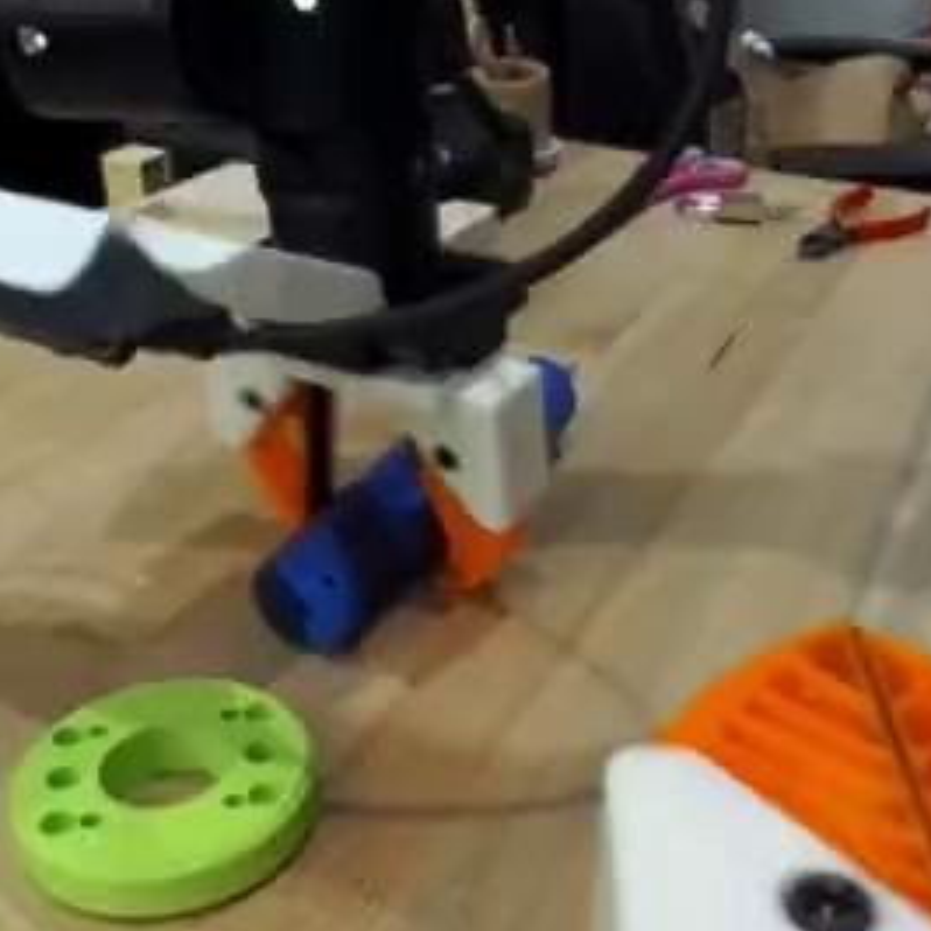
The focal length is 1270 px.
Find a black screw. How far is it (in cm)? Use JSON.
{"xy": [824, 901], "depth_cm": 11.2}
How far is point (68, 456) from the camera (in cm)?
58.1
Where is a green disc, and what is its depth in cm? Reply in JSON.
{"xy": [162, 782], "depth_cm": 39.9}
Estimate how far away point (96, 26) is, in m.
0.335
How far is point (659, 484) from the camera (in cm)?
57.0
